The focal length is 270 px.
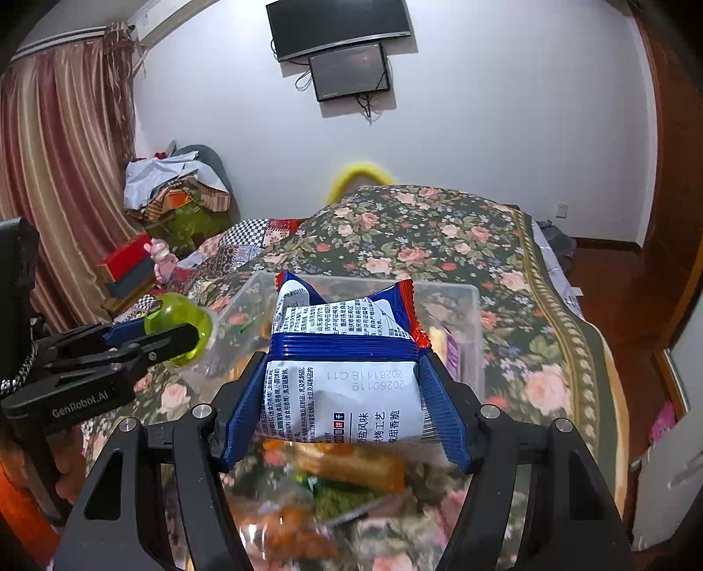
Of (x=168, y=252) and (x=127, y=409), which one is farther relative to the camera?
(x=168, y=252)

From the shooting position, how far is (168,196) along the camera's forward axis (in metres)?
1.264

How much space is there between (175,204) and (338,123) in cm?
103.9

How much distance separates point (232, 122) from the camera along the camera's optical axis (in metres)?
1.365

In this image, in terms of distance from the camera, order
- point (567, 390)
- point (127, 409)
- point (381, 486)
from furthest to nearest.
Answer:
point (127, 409), point (567, 390), point (381, 486)

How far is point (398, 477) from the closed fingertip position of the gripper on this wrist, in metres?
0.106

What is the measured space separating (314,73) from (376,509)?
1.586 meters

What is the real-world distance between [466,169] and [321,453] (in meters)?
1.535

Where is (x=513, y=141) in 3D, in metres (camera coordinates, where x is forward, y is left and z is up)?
(1.101, -0.926, 0.818)

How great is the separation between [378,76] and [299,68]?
458 mm

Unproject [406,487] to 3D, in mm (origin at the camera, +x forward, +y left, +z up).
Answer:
(175, -51, -159)

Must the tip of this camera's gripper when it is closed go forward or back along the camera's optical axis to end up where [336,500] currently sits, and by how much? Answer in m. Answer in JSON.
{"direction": "forward", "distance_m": 0.024}

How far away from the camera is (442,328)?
0.812 feet

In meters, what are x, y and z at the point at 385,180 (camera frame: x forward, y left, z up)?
(1.433, -0.237, 0.628)

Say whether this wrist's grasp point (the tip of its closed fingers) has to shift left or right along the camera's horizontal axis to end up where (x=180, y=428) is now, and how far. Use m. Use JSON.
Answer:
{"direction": "left", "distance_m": 0.048}

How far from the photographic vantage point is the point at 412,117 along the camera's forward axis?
1186mm

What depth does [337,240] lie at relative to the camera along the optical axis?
0.582 meters

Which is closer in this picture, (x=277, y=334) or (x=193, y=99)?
(x=277, y=334)

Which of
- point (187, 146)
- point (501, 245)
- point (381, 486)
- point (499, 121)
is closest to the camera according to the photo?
point (381, 486)

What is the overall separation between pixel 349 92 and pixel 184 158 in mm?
1120

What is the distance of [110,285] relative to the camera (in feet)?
2.797

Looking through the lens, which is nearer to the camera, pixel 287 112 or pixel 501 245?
pixel 501 245

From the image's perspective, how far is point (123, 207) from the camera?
4.233 ft

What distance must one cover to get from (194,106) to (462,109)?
1664mm

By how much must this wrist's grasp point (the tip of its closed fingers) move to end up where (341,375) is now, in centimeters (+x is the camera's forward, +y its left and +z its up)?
(-2.9, 0.2, 0.5)

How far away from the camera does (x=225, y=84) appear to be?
120.4 centimetres

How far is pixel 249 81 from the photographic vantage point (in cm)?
118.8
